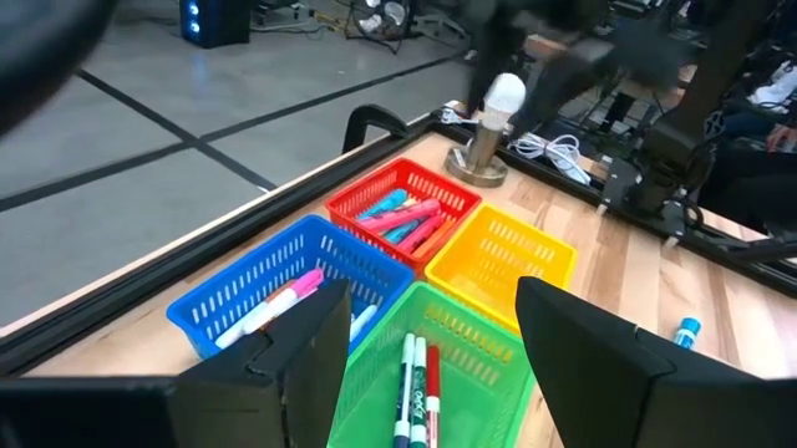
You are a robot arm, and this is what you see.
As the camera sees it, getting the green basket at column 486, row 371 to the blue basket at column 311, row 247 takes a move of 15 cm left, 10 cm up and 5 cm forward.
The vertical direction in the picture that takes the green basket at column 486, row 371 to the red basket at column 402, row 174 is up.
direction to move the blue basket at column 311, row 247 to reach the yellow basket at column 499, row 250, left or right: right
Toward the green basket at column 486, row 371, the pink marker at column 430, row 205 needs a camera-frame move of 4 cm right, 14 cm down and 14 cm back.
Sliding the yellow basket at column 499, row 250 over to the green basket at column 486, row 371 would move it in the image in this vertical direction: down.
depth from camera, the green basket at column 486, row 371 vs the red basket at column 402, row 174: closer
